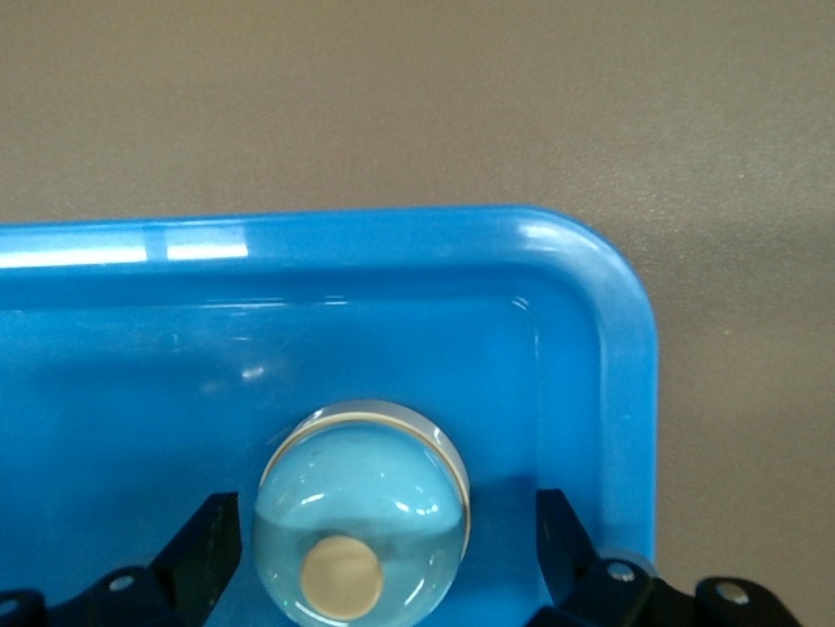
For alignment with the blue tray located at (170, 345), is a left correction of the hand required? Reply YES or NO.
YES.
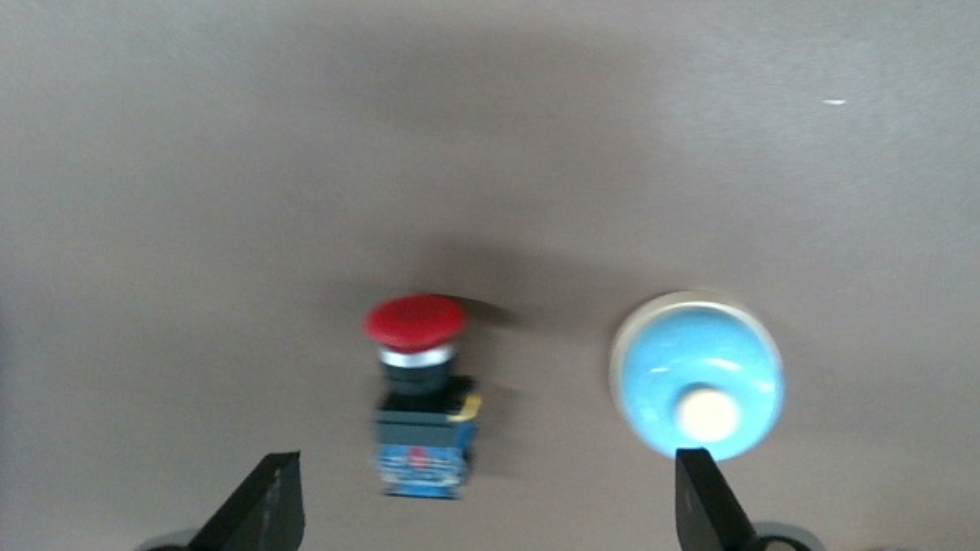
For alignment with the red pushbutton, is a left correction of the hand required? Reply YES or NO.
YES.
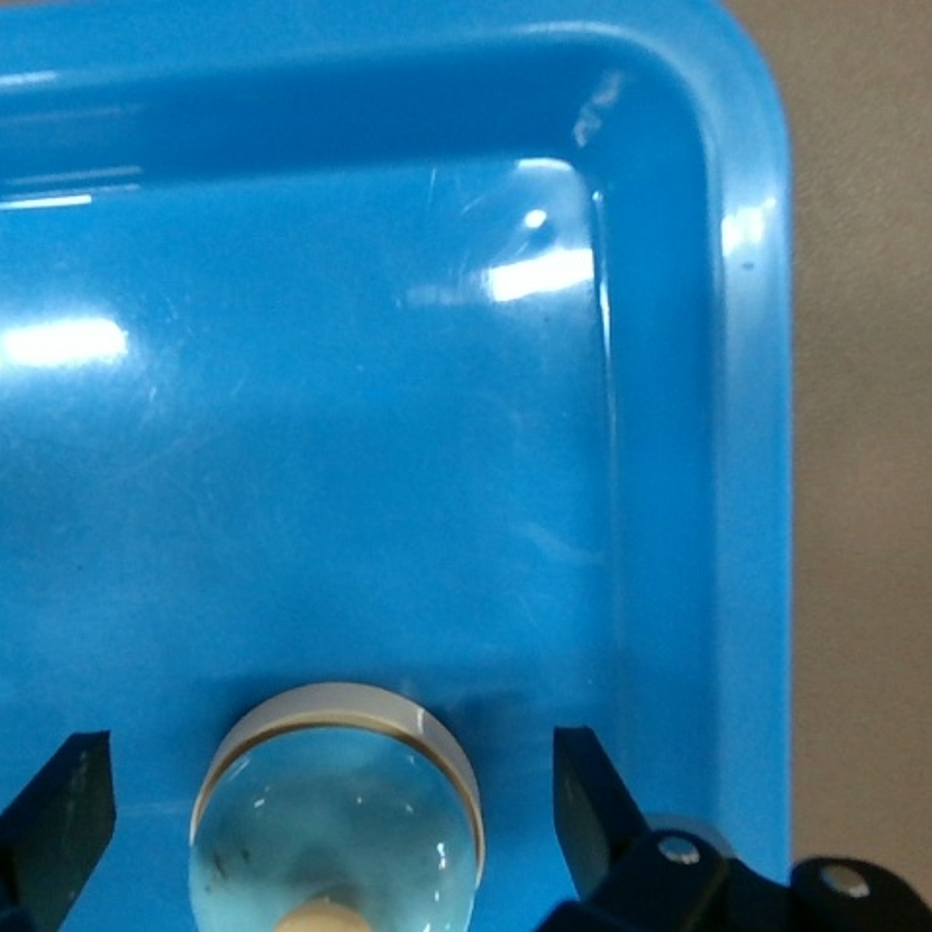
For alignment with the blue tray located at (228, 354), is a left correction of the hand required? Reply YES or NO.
YES.
